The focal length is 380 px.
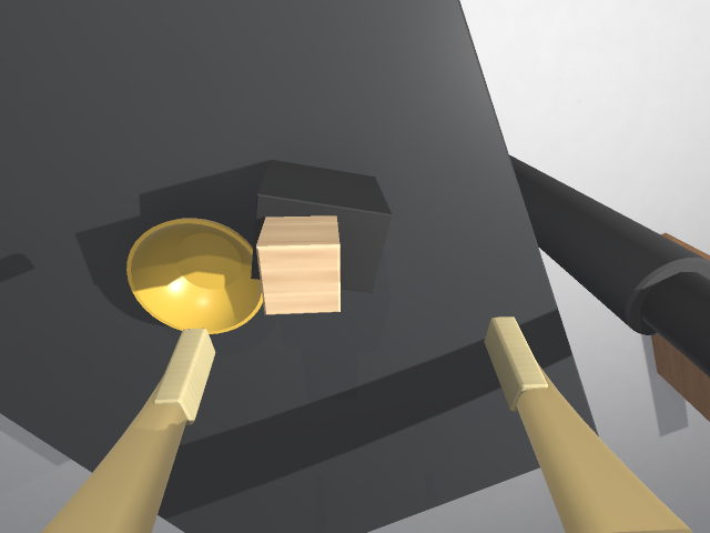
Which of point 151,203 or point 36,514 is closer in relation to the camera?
point 151,203

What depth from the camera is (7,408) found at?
0.390 metres

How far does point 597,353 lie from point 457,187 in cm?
179.2

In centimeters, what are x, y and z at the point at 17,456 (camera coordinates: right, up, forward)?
(-153.6, -86.5, 174.4)

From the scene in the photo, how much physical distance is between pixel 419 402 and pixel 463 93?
0.321m

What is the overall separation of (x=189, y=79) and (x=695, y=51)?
152.4 centimetres

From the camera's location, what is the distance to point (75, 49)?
0.817 feet

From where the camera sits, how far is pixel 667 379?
174.6 cm

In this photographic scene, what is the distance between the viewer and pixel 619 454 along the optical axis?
6.947ft

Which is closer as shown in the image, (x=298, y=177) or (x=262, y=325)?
(x=298, y=177)

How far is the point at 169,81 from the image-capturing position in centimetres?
26.2

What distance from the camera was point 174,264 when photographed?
0.323 m

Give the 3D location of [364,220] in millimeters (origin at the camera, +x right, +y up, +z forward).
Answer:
(6, 28, 233)

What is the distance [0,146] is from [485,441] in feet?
1.819

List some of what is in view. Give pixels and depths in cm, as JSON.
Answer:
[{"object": "block", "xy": [300, 264], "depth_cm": 19.7}, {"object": "bowl", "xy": [194, 275], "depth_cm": 33.1}, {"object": "box", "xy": [330, 199], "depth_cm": 23.6}]

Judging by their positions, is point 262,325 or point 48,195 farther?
point 262,325

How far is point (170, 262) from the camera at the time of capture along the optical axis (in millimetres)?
320

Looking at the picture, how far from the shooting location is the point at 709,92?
120.8 centimetres
